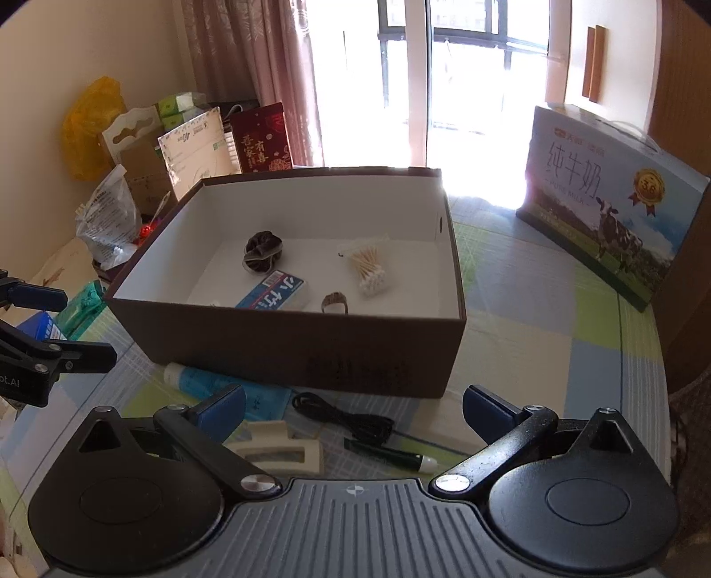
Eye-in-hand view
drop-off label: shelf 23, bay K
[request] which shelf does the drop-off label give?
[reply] The label gives shelf 23.
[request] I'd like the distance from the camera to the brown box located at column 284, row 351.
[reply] 27.7 cm or so.
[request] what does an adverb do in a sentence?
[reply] It modifies a verb, an adjective, another adverb or a whole clause.
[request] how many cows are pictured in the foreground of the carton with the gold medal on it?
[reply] just one
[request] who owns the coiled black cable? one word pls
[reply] Unknown
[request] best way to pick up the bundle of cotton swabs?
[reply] gently, keeping them together
